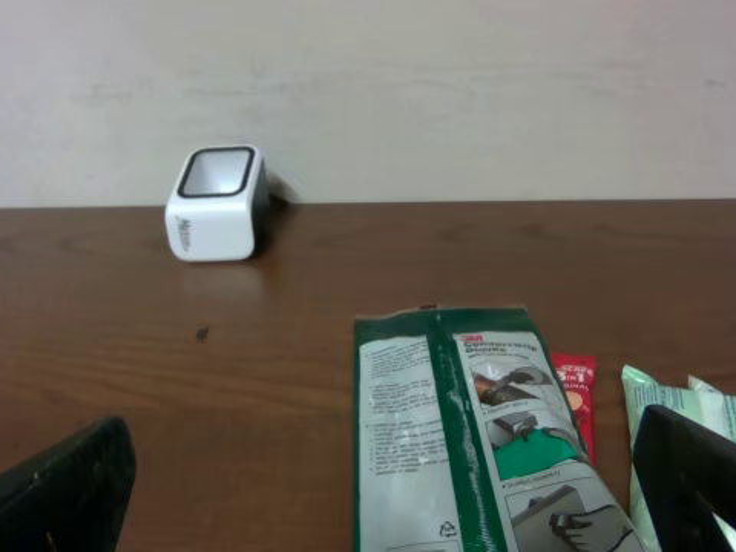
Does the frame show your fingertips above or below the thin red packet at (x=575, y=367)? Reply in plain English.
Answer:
The fingertips appear below the thin red packet at (x=575, y=367) in the frame.
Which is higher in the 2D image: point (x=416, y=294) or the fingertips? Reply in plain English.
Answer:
Point (x=416, y=294) is higher in the 2D image.
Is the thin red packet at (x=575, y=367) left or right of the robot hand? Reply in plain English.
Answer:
Measured against the claw, the thin red packet at (x=575, y=367) lies right.
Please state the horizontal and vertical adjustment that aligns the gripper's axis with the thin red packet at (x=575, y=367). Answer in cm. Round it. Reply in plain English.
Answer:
To center the thin red packet at (x=575, y=367) on the tool axis, the gripper moves 14 cm right and 13 cm down.
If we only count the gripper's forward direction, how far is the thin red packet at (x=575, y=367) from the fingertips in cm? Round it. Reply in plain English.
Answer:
The approach-axis offset between the TCP and the thin red packet at (x=575, y=367) is 21 cm.
